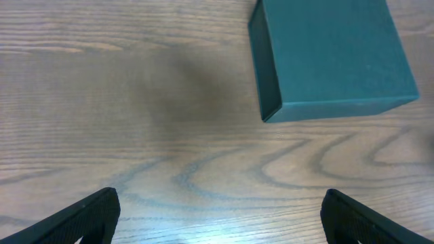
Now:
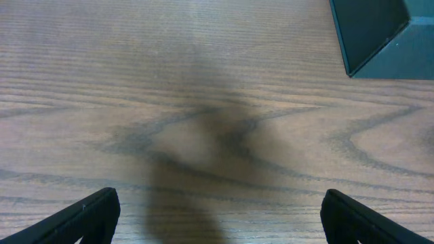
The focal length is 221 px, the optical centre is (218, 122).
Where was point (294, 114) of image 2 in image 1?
[224, 155]
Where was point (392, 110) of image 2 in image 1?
[291, 144]
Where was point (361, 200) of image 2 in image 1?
[266, 209]
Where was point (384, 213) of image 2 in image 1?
[280, 216]
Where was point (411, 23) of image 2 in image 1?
[283, 106]
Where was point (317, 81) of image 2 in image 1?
[240, 128]
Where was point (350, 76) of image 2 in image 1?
[264, 121]
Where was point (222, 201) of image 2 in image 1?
[177, 221]
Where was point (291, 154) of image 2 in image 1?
[222, 184]
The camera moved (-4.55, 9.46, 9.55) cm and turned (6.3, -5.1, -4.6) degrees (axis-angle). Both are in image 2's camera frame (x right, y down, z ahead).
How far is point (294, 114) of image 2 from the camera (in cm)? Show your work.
Same point in image 1: (224, 155)
Lens distortion: small
Corrected for the turn = (224, 155) rotated by (-6.3, 5.1, 4.6) degrees = (240, 182)
Shift in y = 182 - 114 = 68 px
Pixels from centre = 182 - 122 = 60 px
Depth = (focal length × move down - pixels from centre × move ahead) / shift = (221 × 9.46 - 60 × 9.55) / 68 = (2090.66 - 573) / 68 = 1517.66 / 68 = 22.3 cm
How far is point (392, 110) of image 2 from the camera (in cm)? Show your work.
Same point in image 1: (291, 144)
Lens distortion: small
Corrected for the turn = (291, 144) rotated by (-6.3, 5.1, 4.6) degrees = (312, 177)
Shift in x = 312 - 392 = -80 px
Pixels from centre = 312 - 218 = 94 px
Depth = (focal length × move right - pixels from centre × move ahead) / shift = (221 × (-4.55) - 94 × 9.55) / (-80) = (-1005.55 - 897.7) / (-80) = -1903.25 / (-80) = 23.8 cm
